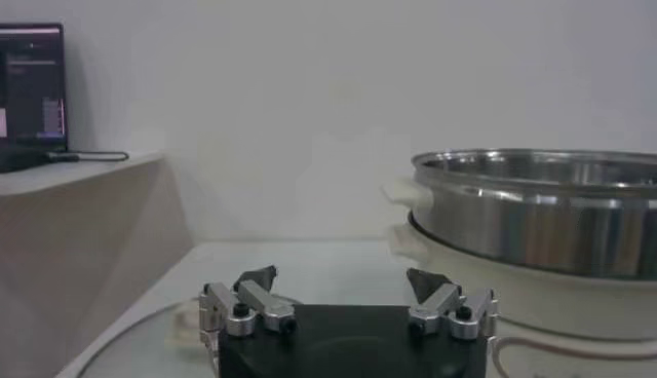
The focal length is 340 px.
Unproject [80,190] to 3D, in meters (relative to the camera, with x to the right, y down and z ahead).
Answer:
(-0.577, 0.000, 0.773)

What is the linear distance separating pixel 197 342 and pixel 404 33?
65.2cm

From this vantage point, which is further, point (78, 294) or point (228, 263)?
point (78, 294)

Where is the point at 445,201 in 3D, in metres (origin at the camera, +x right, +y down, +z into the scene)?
(0.113, 0.011, 0.330)

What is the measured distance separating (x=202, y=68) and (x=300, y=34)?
0.22 m

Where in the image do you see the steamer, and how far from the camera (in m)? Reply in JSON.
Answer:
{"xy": [535, 212], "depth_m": 0.268}

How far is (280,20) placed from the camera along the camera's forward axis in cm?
68.0

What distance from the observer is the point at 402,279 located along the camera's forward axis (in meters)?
0.57

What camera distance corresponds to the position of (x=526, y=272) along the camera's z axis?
276 mm

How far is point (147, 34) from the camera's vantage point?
697 millimetres

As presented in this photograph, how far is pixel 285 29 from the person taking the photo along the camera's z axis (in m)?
0.68

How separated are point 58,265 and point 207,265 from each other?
0.47 metres

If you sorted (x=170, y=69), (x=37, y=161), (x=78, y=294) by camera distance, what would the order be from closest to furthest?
(x=37, y=161), (x=170, y=69), (x=78, y=294)

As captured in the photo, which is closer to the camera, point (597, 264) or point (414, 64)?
point (597, 264)

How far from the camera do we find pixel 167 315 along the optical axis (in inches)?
19.77

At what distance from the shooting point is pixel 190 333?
463mm

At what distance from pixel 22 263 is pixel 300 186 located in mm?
728

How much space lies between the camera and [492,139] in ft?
2.32
